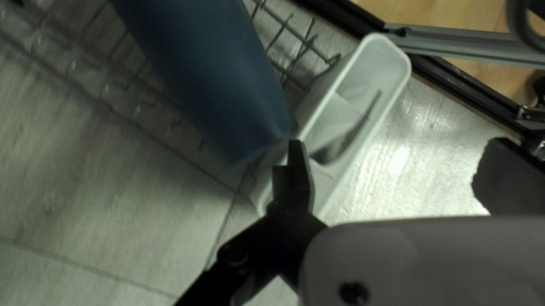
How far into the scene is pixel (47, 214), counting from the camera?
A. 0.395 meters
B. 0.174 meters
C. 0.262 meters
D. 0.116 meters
C.
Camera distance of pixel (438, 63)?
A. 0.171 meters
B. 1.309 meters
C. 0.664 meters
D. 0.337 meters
D.
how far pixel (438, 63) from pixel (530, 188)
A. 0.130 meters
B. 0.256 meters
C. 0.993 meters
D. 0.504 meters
B.
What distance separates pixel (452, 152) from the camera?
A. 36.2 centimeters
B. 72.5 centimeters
A.
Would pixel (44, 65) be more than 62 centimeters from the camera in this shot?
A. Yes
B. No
B.
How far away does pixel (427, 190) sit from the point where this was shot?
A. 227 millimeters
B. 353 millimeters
B.
